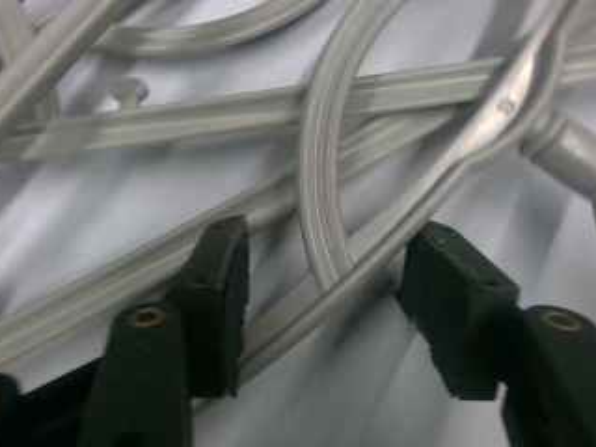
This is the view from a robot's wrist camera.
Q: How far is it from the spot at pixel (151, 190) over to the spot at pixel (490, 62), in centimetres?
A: 10.7 cm
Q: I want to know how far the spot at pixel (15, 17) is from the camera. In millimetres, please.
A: 101 mm
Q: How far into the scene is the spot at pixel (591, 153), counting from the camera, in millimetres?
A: 99 mm
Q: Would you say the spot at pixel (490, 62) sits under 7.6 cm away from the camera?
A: nope
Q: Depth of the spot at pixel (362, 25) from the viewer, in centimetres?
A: 9.6 cm
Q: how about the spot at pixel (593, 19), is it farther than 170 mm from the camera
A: nope
